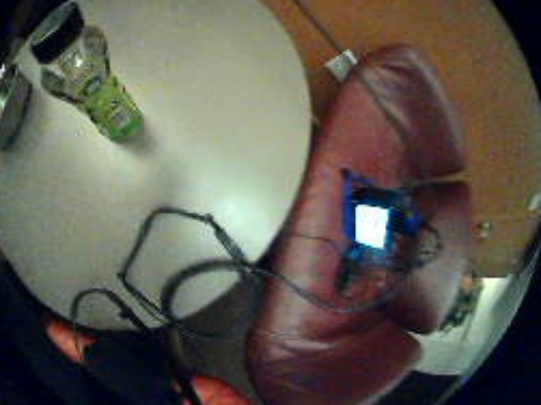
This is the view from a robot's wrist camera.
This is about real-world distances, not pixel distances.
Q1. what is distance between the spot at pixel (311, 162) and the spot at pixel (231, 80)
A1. Around 0.196 metres, point to point.

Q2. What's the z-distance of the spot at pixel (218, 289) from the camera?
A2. I'd say 0.222 metres.

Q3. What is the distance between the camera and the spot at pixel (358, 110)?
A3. It's about 0.277 metres away.

